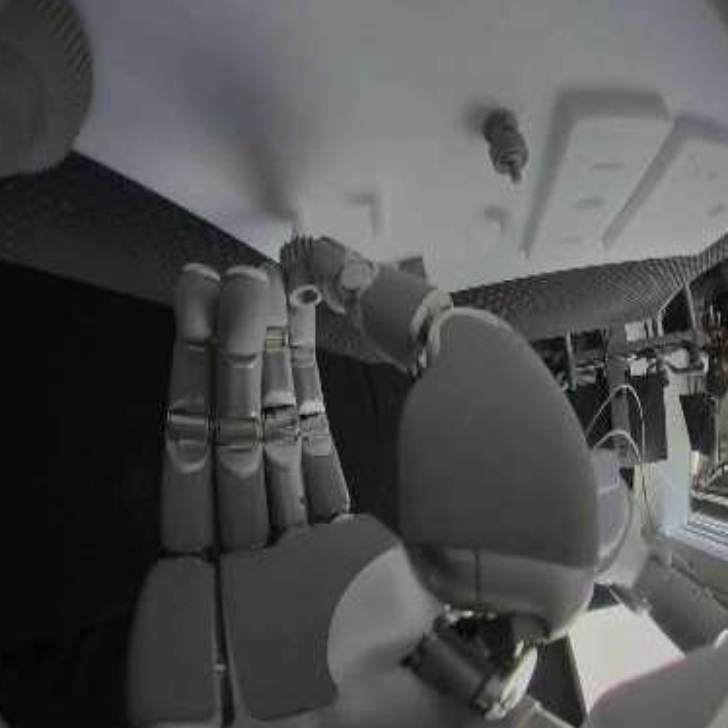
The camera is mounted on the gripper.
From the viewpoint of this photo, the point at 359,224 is 0.136m away.
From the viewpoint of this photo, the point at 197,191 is 0.092m away.
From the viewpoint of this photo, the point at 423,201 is 0.121m away.
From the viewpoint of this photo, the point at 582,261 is 0.176m away.
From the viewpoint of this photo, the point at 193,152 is 0.074m away.
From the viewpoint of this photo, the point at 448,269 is 0.197m away.
